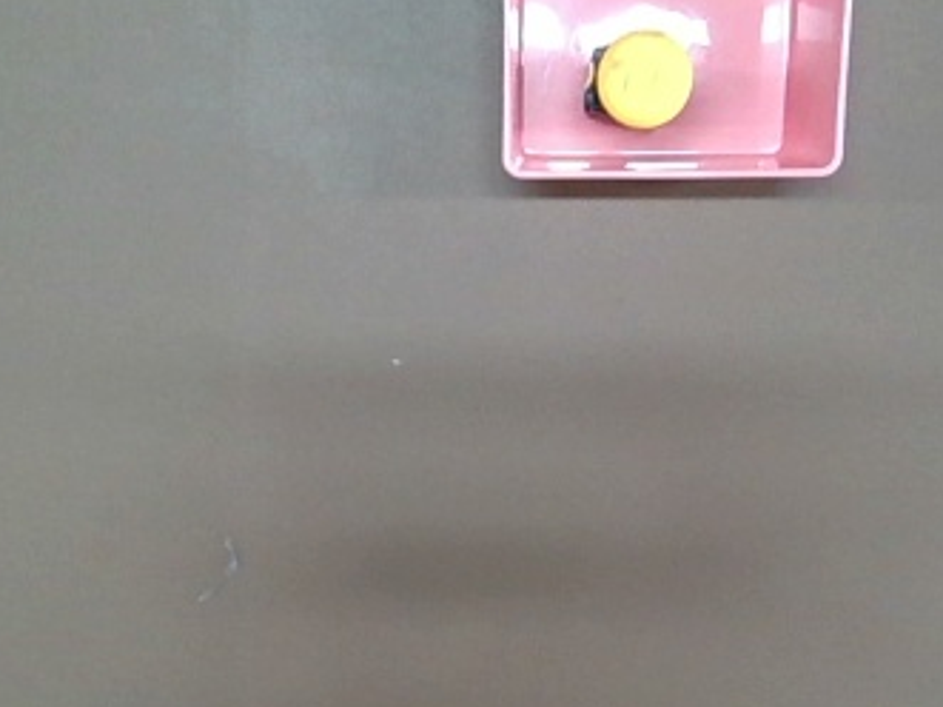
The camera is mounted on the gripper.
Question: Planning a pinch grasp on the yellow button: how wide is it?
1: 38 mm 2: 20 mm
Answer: 1

